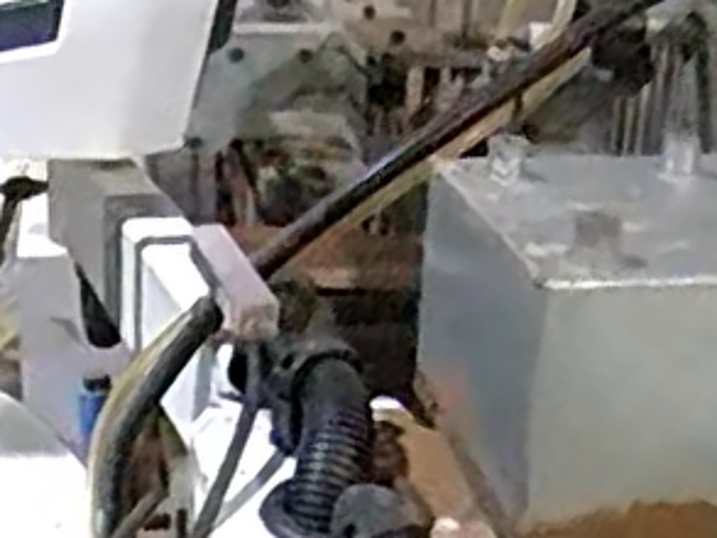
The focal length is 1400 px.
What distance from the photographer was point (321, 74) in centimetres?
132.5

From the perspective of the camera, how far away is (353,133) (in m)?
1.313

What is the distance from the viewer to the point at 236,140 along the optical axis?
142.2 centimetres

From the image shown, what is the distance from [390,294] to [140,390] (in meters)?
0.190

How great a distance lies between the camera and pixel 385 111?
4.192 feet

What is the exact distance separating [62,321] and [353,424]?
1.315 m

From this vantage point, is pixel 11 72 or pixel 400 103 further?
pixel 400 103

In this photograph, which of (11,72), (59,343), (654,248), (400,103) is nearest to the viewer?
(654,248)

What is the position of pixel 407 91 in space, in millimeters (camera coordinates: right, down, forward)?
(44, -158, 1246)

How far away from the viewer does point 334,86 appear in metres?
1.323

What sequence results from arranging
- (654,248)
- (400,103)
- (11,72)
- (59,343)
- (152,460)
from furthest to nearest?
1. (59,343)
2. (400,103)
3. (11,72)
4. (152,460)
5. (654,248)

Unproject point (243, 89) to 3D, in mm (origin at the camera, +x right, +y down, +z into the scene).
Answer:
(-114, -178, 1389)

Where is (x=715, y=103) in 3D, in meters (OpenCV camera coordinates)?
(0.201, -0.093, 0.788)

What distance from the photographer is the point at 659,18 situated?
0.731 meters

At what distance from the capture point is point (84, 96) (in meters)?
0.902

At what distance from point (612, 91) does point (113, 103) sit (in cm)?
32.0

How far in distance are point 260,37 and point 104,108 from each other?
1.478 ft

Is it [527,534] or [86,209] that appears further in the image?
[86,209]

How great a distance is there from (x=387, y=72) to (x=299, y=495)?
31.54 inches

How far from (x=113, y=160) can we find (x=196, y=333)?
0.218m

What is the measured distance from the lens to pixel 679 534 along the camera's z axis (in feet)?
1.530

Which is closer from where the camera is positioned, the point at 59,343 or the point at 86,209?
the point at 86,209

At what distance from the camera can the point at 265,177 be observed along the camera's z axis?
4.604 feet
